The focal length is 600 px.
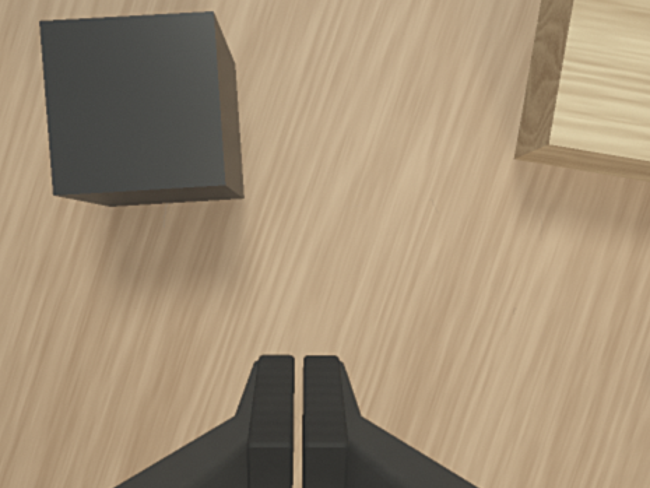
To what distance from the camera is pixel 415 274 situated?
211mm

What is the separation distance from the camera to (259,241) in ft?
0.689

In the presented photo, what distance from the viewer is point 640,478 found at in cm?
21.3

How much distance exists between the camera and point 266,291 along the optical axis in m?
0.210

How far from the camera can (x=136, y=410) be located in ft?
0.685

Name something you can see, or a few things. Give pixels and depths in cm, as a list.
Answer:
- cube [141,109]: 16.3 cm

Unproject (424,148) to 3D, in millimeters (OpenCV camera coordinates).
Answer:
(35, -33, 212)

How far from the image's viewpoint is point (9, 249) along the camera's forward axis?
0.208m

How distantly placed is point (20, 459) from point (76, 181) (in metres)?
0.111

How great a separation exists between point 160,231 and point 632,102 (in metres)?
0.157

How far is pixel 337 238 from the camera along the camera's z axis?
0.211 metres

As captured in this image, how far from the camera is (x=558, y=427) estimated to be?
21.2cm

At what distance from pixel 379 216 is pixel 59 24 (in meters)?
0.113

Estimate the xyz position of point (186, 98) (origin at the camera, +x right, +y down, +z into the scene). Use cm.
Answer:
(-3.7, -3.9, 16.3)

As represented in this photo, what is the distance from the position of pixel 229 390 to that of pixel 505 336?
99 millimetres
